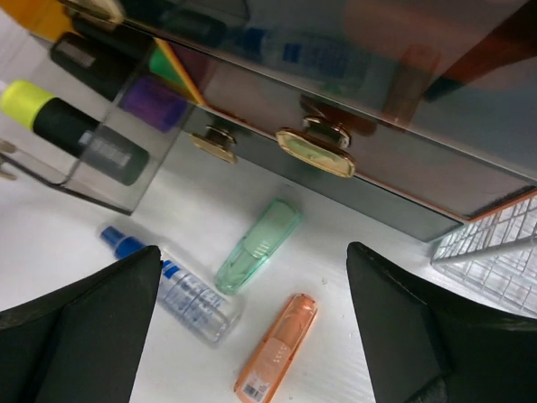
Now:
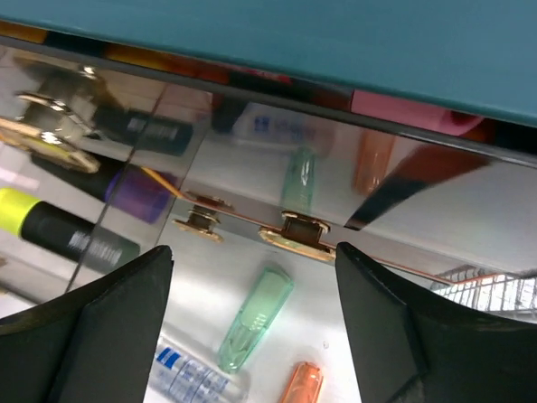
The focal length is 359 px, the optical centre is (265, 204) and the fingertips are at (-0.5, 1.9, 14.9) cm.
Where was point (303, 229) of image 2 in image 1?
[323, 137]
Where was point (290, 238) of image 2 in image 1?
[309, 140]
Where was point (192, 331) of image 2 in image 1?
[193, 250]
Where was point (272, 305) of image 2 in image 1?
[277, 235]
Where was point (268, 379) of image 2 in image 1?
[264, 304]
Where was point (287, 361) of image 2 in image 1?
[284, 290]
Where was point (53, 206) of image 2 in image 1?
[66, 103]
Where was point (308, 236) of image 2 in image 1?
[328, 142]
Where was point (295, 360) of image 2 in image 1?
[292, 291]
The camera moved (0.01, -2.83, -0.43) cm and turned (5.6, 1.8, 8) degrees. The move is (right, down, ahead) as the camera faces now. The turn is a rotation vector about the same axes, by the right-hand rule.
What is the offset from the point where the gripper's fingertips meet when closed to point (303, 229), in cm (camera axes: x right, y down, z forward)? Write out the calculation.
Same point in image 1: (323, 137)
Lens distortion: small
Without the rotation = (323, 137) rotated by (-5.6, -1.8, -8) degrees = (304, 166)
Shift in y = 166 - 229 = -63 px
Pixels from centre = 166 - 204 = -38 px
Depth = (focal length * move down - pixels from centre * move ahead) / shift = (359 * (-2.83) - (-38) * (-0.43)) / (-63) = (-1015.97 - 16.34) / (-63) = -1032.31 / (-63) = 16.4 cm
Right of the camera = (x - centre x) * depth / focal length = (303 - 265) * 16.4 / 359 = 1.7 cm
Down from the camera = (y - centre y) * depth / focal length = (229 - 204) * 16.4 / 359 = 1.1 cm
Offset = (right, down, depth) - fingertips = (1.7, 1.1, 16.4) - (-0.5, 1.9, 14.9) = (2.2, -0.8, 1.5) cm
Is that point where the fingertips would close? no
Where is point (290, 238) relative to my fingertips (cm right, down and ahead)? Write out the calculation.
Same point in image 1: (309, 140)
Lens distortion: small
Without the rotation = (309, 140) rotated by (-5.6, -1.8, -8) degrees = (290, 171)
Shift in y = 171 - 238 = -67 px
Pixels from centre = 171 - 204 = -33 px
Depth = (focal length * move down - pixels from centre * move ahead) / shift = (359 * (-2.83) - (-33) * (-0.43)) / (-67) = (-1015.97 - 14.19) / (-67) = -1030.16 / (-67) = 15.4 cm
Right of the camera = (x - centre x) * depth / focal length = (290 - 265) * 15.4 / 359 = 1.1 cm
Down from the camera = (y - centre y) * depth / focal length = (238 - 204) * 15.4 / 359 = 1.5 cm
Offset = (right, down, depth) - fingertips = (1.1, 1.5, 15.4) - (-0.5, 1.9, 14.9) = (1.6, -0.4, 0.5) cm
Is that point where the fingertips would close? maybe
